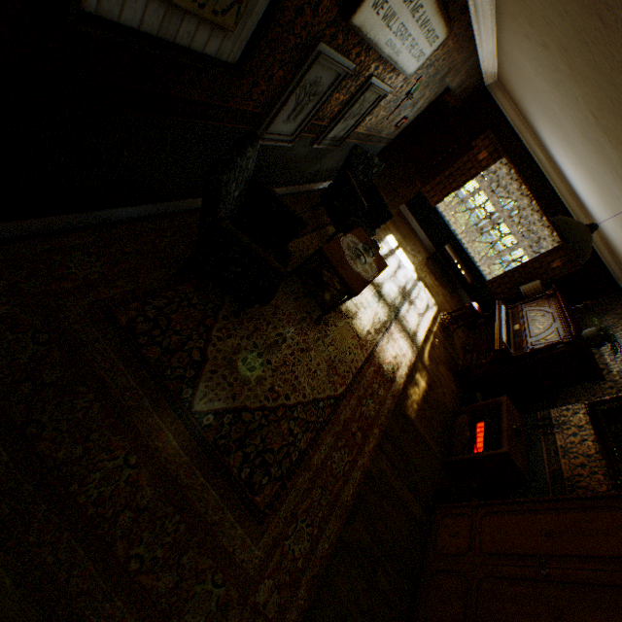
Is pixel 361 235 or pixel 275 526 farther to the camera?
pixel 361 235

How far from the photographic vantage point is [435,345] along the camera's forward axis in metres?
6.22

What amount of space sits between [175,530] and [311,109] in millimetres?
3770

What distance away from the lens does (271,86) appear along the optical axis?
2512mm

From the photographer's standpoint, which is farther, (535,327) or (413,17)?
(535,327)

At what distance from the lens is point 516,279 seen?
8.05 meters

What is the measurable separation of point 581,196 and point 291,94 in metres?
6.36

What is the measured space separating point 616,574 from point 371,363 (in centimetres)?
277

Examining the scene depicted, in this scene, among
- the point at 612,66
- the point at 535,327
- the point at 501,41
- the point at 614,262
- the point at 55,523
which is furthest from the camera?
the point at 614,262

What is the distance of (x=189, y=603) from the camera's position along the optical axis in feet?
6.24

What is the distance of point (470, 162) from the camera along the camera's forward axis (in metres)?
7.57

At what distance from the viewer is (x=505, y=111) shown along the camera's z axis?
6.94m

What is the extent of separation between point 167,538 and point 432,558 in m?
2.80

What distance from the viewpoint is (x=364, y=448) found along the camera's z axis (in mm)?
3510

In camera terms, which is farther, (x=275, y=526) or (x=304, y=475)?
(x=304, y=475)

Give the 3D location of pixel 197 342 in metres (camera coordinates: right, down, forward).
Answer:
(-0.99, 0.28, 2.71)

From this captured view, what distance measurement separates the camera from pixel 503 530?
3.07 metres

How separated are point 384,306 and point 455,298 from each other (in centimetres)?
411

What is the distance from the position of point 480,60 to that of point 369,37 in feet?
12.9

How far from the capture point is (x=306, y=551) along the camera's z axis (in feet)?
8.27

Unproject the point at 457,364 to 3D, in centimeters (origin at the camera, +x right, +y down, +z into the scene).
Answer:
(296, 109, 629)

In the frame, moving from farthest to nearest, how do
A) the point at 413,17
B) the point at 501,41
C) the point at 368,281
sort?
the point at 501,41 > the point at 368,281 > the point at 413,17

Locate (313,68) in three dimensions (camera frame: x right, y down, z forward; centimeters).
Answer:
(2, -204, 262)
